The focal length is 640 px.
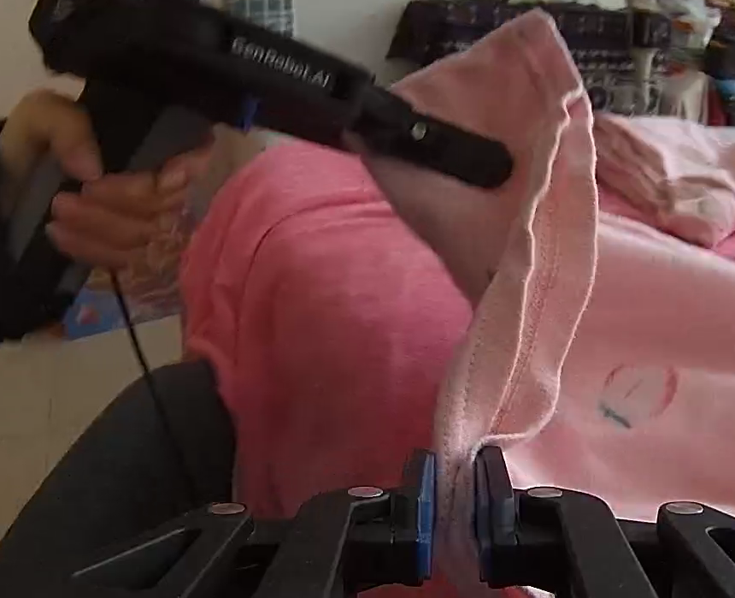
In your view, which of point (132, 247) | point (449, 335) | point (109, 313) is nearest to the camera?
point (132, 247)

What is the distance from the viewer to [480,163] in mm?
208

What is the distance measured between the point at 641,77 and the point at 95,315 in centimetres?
160.2

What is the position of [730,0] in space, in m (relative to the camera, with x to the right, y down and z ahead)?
(1.323, -1.149, 1.938)

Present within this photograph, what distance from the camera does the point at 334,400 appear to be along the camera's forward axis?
0.33 m

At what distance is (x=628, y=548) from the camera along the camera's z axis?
0.07m

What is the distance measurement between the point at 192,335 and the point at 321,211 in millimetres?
141

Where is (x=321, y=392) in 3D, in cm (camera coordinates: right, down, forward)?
(-2.5, 4.9, 34.0)

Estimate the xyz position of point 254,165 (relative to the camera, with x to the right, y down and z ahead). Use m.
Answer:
(-0.112, -0.128, 0.607)

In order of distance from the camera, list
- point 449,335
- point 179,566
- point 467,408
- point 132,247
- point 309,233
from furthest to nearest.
point 309,233 > point 449,335 > point 132,247 > point 467,408 > point 179,566

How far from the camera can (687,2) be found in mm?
1838

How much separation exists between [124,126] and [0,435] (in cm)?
127.2

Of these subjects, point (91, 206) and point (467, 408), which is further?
point (91, 206)

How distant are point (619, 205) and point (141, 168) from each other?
40.5cm

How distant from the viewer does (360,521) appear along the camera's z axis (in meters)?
0.10

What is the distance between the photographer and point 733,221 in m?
0.43

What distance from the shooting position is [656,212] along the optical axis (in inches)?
18.62

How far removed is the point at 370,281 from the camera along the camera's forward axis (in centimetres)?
39.0

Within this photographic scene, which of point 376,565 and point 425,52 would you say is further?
point 425,52

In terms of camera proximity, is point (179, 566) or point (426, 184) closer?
point (179, 566)

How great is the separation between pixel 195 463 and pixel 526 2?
1.56 metres

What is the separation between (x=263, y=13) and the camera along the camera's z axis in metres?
1.30

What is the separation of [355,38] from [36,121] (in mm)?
1567
